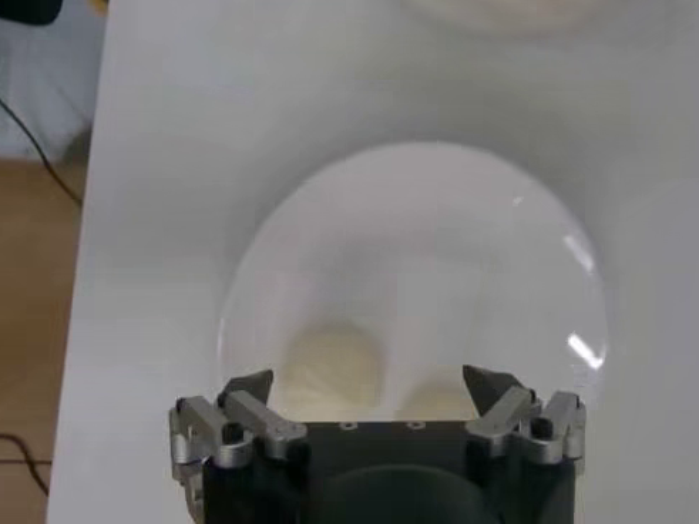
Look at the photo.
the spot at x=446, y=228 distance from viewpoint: 37.0cm
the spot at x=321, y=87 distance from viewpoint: 35.5cm
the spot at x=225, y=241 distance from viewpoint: 35.1cm
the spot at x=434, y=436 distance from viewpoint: 15.9cm
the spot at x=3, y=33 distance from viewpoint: 74.4cm
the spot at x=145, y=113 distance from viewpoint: 33.6cm
